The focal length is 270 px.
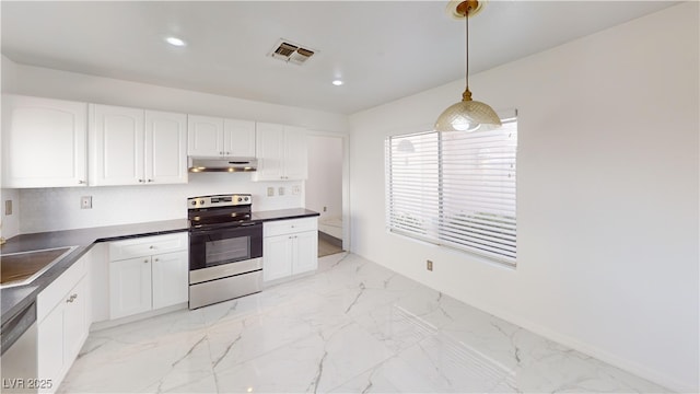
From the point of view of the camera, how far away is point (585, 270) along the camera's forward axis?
86.0 inches

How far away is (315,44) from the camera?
2191 millimetres

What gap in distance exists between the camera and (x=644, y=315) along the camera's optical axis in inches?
75.9

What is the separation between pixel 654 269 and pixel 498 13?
2042 millimetres

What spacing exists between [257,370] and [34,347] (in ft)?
4.12

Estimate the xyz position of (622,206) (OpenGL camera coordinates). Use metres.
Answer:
(1.99, -0.07, -1.99)

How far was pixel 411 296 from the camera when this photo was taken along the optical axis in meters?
3.28

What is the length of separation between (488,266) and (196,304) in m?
3.12

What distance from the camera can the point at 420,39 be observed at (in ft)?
7.00

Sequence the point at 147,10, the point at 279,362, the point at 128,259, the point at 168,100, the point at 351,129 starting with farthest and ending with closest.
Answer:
1. the point at 351,129
2. the point at 168,100
3. the point at 128,259
4. the point at 279,362
5. the point at 147,10

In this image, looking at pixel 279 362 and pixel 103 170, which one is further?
pixel 103 170

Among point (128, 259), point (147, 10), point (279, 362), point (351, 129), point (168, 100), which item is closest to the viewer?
point (147, 10)

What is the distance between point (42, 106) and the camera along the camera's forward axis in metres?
2.36

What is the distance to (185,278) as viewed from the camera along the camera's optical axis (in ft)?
9.48

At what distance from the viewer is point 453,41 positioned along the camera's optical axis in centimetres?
215

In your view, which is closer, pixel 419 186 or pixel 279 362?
pixel 279 362

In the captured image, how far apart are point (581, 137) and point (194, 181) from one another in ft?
13.2

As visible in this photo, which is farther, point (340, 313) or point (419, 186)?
point (419, 186)

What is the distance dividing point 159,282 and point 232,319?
816mm

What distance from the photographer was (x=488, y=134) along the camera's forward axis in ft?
9.25

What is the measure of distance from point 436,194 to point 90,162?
145 inches

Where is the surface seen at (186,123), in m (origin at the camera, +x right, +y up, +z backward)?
(-1.85, 0.83, -3.08)

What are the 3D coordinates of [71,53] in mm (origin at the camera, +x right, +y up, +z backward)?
(-2369, 1224, -2324)
